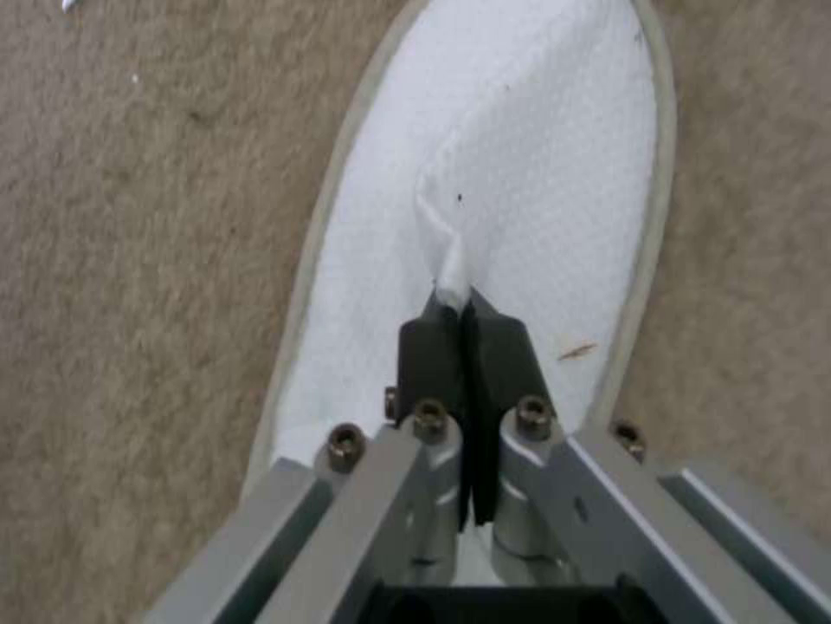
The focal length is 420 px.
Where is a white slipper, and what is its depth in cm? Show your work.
Position in the image: (503, 157)
Edge pixels: (314, 213), (646, 298)
Apparent span = √((646 − 314)² + (298 − 213)²) = 343 px
True span ≈ 12.0 cm
Distance from the camera = focal length × true span / apparent span = 420 × 12.0 / 343 = 14.7 cm
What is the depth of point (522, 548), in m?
0.092
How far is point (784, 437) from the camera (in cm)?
12.3
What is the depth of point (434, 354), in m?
0.109
